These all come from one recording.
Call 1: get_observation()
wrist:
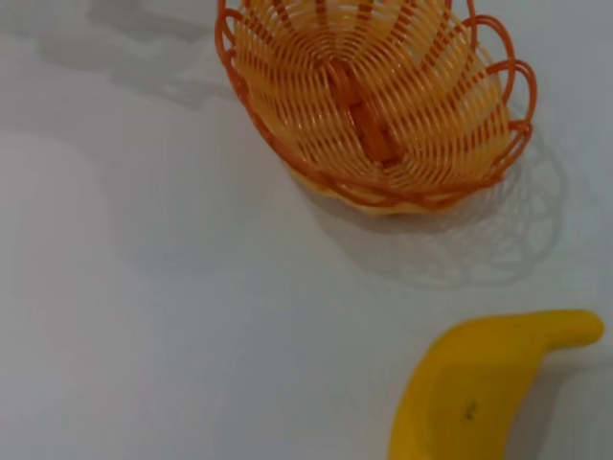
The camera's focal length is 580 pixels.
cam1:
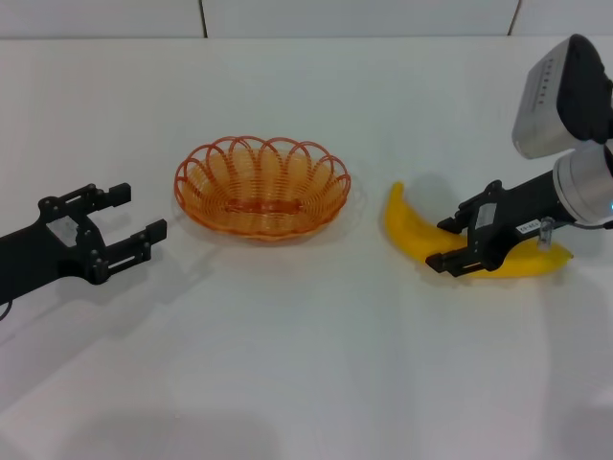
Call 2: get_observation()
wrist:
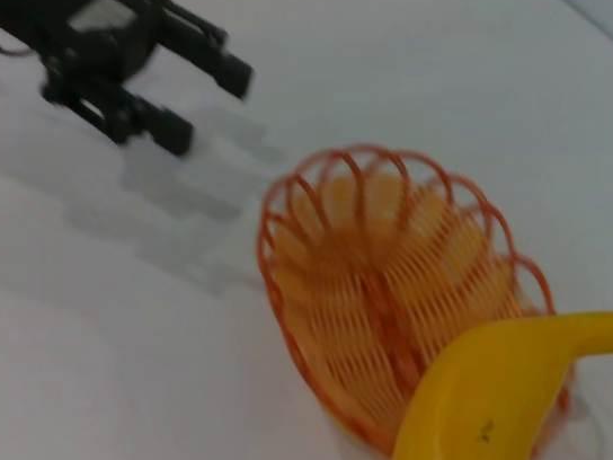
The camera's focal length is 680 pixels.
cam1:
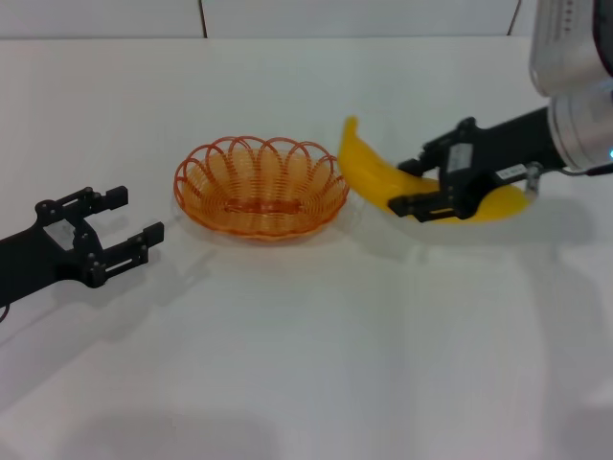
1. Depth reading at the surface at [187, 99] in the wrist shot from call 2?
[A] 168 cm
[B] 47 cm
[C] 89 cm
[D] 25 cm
[B]
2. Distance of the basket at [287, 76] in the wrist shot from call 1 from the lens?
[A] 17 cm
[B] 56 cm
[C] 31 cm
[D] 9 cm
[C]
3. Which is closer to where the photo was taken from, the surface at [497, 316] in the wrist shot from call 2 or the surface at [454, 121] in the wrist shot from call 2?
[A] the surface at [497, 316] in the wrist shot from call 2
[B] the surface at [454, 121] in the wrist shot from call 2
[A]
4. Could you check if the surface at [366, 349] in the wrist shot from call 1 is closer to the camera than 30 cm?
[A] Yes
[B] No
[A]
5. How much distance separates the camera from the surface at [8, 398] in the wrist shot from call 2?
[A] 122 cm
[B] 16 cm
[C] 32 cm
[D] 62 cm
[C]
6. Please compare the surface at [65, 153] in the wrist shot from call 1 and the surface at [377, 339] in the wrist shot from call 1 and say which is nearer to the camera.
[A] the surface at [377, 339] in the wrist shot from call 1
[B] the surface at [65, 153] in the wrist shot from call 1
[A]
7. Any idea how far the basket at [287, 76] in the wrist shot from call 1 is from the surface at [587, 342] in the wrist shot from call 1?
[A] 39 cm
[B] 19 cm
[B]
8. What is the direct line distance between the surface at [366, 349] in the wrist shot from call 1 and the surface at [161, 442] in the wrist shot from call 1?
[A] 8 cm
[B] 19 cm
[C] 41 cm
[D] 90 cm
[A]
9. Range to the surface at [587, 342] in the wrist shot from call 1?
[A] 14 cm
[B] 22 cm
[B]
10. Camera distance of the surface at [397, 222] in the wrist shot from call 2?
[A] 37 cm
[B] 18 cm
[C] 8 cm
[A]
